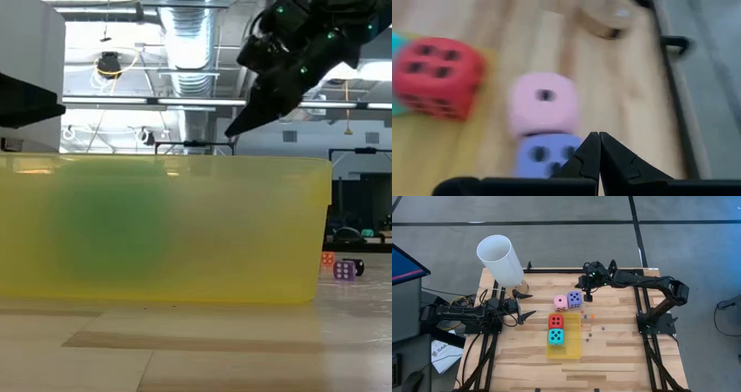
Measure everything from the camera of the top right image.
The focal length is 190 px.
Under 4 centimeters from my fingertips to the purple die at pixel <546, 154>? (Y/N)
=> N
